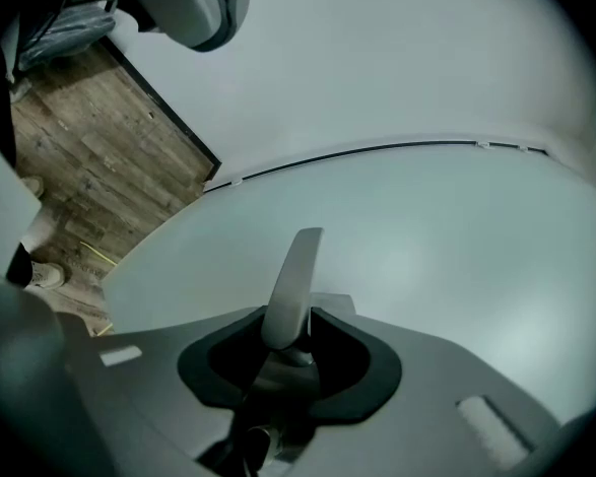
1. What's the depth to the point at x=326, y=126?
The camera is 23.1 inches from the point at x=326, y=126.
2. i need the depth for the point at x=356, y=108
About 19.7 inches.
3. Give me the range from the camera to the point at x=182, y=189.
The depth is 32.1 inches.
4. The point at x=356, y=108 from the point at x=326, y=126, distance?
~6.0 inches
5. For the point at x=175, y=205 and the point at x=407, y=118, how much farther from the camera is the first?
13.4 inches behind.
